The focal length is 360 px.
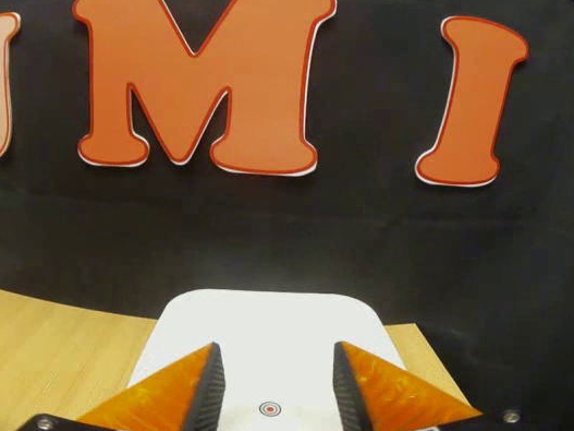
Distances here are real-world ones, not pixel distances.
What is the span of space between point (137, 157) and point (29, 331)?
48.8 centimetres

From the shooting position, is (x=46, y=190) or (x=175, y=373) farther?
(x=46, y=190)

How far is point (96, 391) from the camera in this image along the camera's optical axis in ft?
1.451

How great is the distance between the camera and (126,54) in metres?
0.372

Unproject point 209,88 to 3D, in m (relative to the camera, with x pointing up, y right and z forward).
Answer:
(0.178, -0.096, 0.403)

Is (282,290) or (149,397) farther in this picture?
(282,290)

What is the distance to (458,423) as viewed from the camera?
0.069 metres

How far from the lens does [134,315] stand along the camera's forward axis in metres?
0.641

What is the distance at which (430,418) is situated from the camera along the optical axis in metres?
0.081

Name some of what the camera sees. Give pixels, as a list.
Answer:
- white square plastic bin lid [269, 346]

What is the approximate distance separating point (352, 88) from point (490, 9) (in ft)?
0.857

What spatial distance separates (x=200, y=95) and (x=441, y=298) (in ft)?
1.910

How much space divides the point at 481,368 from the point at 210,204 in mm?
711

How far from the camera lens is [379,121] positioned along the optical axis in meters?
0.437

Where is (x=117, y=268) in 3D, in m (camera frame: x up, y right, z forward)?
(-0.112, -0.302, 0.569)

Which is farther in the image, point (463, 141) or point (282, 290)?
point (282, 290)

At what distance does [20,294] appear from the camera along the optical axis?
624 millimetres

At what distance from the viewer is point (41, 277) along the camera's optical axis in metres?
0.588
